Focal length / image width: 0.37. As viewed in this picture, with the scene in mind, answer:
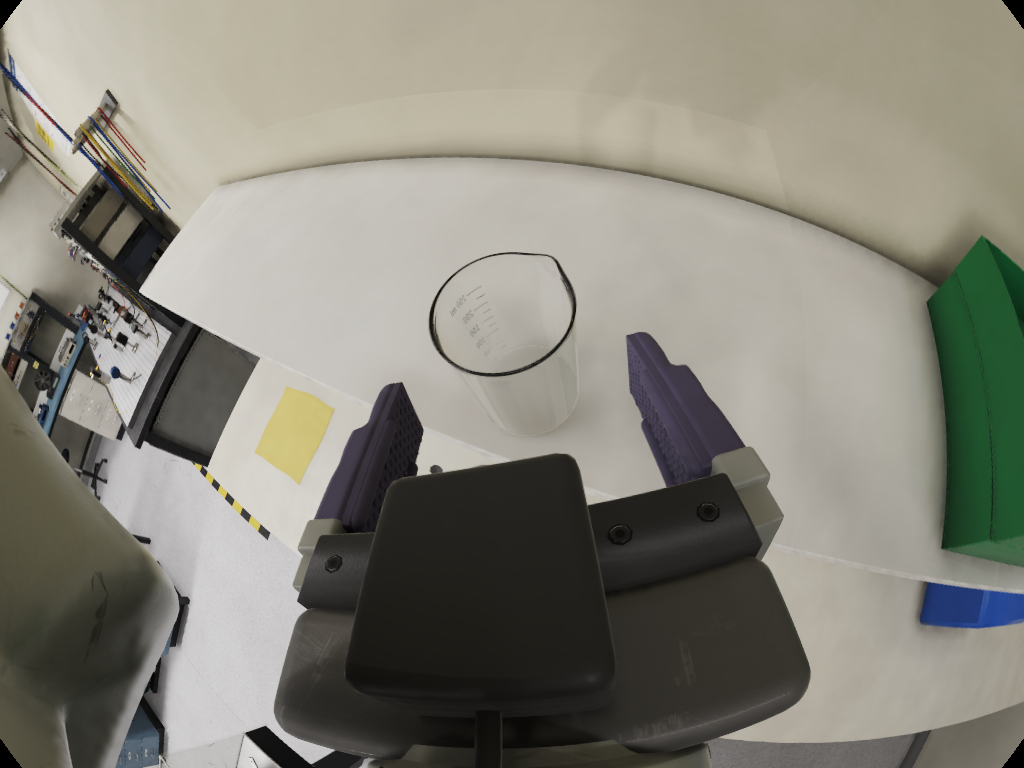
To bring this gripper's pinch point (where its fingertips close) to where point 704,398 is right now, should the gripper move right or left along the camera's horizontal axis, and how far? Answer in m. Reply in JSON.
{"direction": "right", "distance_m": 0.055}

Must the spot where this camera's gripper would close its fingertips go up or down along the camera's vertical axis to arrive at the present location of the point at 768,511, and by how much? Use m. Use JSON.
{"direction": "down", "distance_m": 0.028}

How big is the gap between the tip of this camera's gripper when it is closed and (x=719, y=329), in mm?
181

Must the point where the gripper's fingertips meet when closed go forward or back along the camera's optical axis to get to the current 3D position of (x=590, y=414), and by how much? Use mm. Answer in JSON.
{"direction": "forward", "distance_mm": 82}

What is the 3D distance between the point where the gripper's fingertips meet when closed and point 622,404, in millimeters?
108

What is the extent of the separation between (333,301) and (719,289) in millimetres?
347

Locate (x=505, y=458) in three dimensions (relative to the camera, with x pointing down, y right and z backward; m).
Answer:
(0.048, -0.004, -0.239)

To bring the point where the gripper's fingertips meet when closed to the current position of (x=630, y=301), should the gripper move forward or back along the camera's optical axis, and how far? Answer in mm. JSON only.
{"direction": "forward", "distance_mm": 112}

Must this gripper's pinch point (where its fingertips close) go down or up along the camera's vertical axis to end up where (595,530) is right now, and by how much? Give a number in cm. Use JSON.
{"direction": "down", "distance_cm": 2.7}

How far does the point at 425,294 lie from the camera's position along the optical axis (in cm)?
31.0

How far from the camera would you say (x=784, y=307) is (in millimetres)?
244

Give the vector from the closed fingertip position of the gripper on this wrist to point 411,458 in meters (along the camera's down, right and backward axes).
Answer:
(0.030, -0.043, 0.012)

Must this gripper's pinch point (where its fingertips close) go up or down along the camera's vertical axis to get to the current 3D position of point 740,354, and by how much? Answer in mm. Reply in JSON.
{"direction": "up", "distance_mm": 22}

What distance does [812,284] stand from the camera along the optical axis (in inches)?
9.72

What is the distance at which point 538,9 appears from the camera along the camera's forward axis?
206mm

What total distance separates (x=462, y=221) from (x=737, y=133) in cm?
28.0

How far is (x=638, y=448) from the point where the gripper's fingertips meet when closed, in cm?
11.0

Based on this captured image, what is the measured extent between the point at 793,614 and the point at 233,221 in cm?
122.5

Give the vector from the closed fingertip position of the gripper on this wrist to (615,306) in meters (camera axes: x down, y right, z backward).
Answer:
(-0.059, 0.075, -0.113)

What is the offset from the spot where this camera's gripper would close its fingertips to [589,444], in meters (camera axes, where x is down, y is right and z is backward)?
(0.038, 0.047, -0.074)
